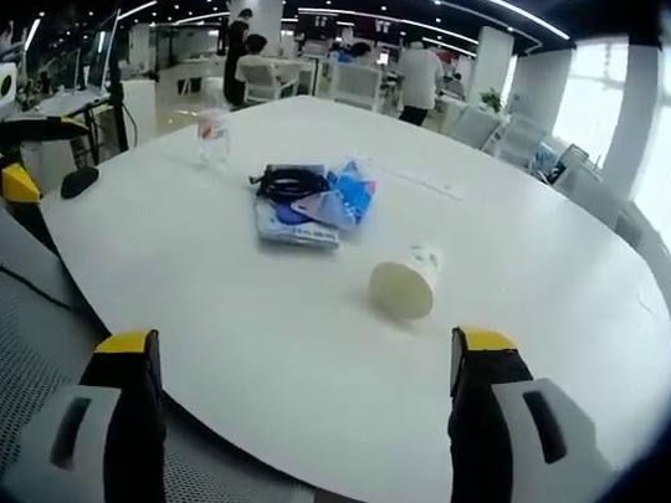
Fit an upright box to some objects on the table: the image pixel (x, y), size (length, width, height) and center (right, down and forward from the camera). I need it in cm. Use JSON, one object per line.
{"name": "white paper cup", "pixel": [404, 290], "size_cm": [7.2, 6.7, 6.3], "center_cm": [7.6, 3.2, 28.8]}

